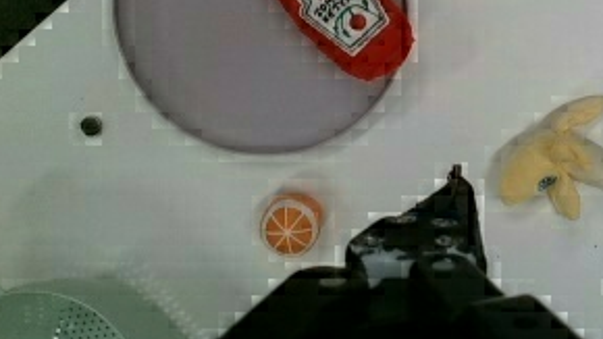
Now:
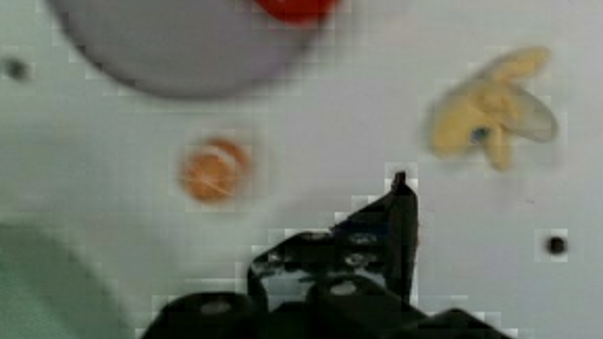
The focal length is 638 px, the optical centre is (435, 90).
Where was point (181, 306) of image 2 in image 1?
on the gripper
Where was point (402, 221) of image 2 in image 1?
on the gripper
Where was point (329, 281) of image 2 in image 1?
on the gripper
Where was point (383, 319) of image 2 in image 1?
on the gripper
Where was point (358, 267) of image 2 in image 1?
on the gripper
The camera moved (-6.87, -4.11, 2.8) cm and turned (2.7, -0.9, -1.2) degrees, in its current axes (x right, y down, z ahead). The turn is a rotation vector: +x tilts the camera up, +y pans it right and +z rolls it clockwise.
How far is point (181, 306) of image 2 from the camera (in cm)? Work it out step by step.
In image 1: it moves with the camera, so can't triangulate
Depth by eye ≈ 9.5 cm
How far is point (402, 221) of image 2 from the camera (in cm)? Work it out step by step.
In image 1: it moves with the camera, so can't triangulate
Depth by eye ≈ 13.6 cm
